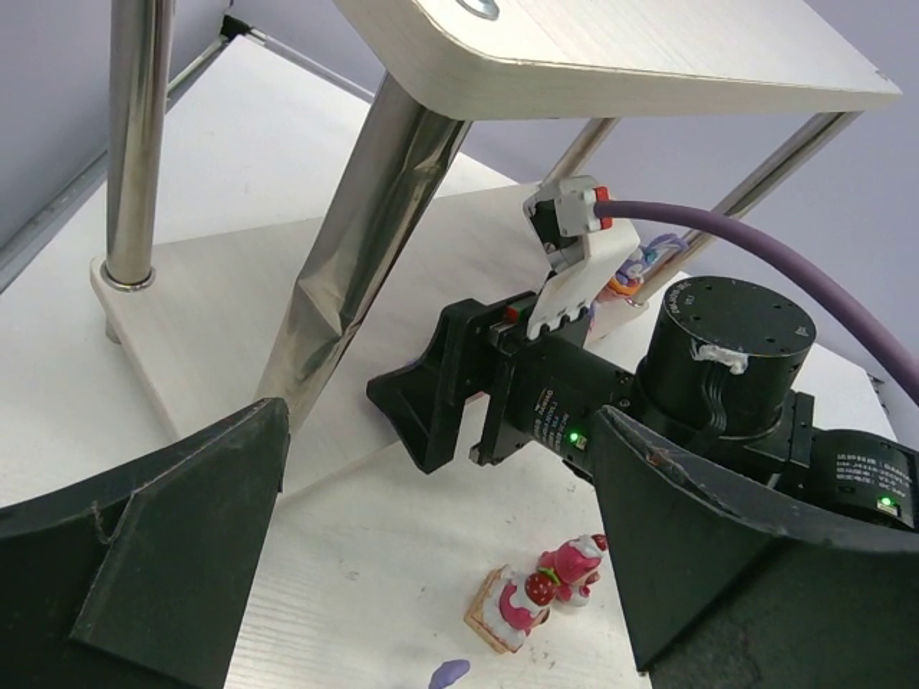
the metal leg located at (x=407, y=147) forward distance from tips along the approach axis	46 millimetres
